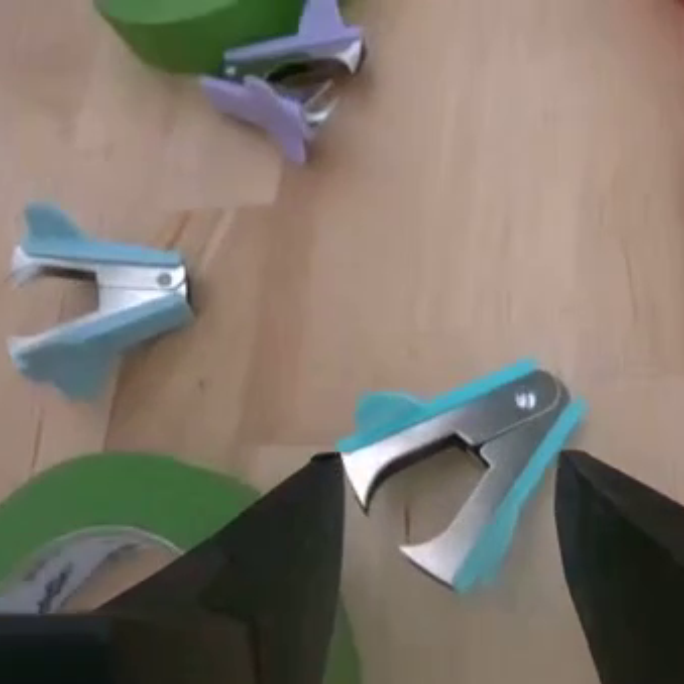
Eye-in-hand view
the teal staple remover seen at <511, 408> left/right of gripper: right
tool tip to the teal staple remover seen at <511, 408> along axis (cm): 4.7
